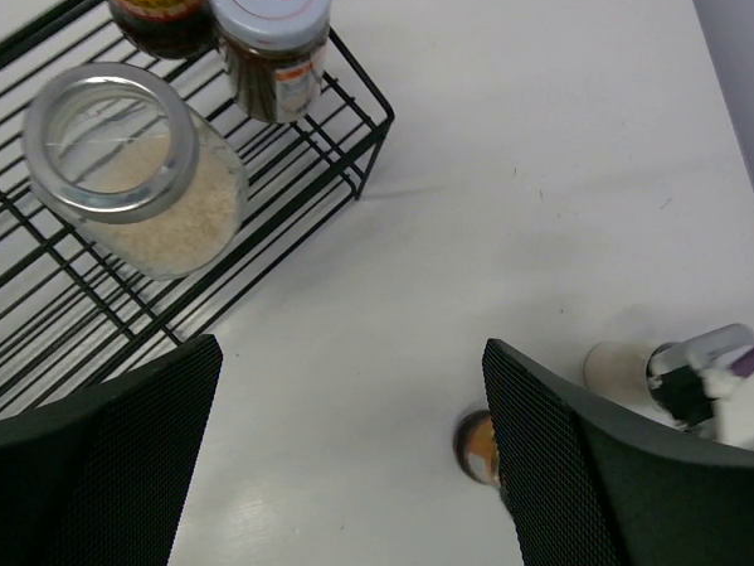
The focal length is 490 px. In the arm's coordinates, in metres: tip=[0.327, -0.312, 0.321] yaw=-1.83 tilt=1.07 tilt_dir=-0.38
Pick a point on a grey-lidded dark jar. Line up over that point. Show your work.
Grey-lidded dark jar: at (273, 38)
Where the gripper would land: (295, 364)
Offset right in the picture ≈ -0.028 m
Offset up in the picture ≈ 0.152 m
Picture right, in the arm's axes = (cos(yaw), sin(yaw)) = (cos(-1.83), sin(-1.83)) = (-0.256, -0.967)
Picture up, in the arm's axes = (-sin(yaw), cos(yaw)) = (0.967, -0.256)
Move = offset right × picture right + offset up × picture up = -0.028 × (-0.256, -0.967) + 0.152 × (0.967, -0.256) = (0.154, -0.012) m
Target = tip + move = (0.327, -0.312) + (0.154, -0.012) = (0.481, -0.324) m
Length of the move = √(0.154² + (-0.012)²) = 0.154 m
Lined up before the move (within 0.02 m)? 0.154 ≥ 0.02, so no
